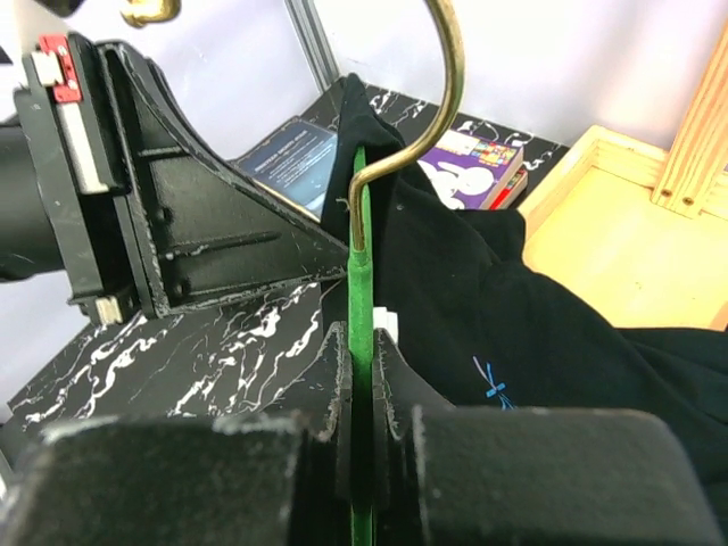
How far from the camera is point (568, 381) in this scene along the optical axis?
33.1cm

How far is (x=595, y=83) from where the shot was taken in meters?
0.484

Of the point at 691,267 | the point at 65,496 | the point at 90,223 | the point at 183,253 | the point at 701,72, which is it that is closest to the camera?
the point at 65,496

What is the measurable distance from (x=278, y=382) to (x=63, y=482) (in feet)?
1.613

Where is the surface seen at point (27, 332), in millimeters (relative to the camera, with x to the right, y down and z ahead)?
(-452, 73, 584)

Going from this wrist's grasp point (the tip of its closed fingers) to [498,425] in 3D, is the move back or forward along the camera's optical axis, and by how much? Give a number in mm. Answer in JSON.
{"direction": "back", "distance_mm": 115}

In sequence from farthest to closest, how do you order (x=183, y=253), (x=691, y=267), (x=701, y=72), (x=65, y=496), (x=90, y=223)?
(x=691, y=267) > (x=701, y=72) > (x=183, y=253) > (x=90, y=223) > (x=65, y=496)

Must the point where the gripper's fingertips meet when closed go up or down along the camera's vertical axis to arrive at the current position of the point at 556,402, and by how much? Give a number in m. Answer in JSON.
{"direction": "down", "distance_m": 0.072}

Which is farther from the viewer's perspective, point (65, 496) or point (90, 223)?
point (90, 223)

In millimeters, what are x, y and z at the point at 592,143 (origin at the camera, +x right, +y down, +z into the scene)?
(257, -154, 507)

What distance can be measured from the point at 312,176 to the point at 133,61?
0.460 m

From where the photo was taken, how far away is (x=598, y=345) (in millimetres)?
338

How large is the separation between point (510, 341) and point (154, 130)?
0.892 feet

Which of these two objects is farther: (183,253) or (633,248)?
(633,248)

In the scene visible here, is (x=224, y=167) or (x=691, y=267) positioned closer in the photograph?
(x=224, y=167)

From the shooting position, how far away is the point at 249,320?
1.830 feet

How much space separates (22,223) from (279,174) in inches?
19.08

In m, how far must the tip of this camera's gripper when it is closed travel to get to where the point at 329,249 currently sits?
0.055

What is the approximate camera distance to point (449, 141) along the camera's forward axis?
1.891 feet

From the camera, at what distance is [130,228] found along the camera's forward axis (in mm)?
158

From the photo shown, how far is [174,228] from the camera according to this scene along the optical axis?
0.172m

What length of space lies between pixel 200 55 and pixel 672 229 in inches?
24.53

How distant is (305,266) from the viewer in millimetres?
190

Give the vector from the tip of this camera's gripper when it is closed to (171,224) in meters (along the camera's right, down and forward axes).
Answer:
(-0.074, -0.040, 0.022)

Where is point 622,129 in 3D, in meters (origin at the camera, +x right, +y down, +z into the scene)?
(0.290, -0.170, 0.503)

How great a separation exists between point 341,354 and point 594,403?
0.284m

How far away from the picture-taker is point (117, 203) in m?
0.156
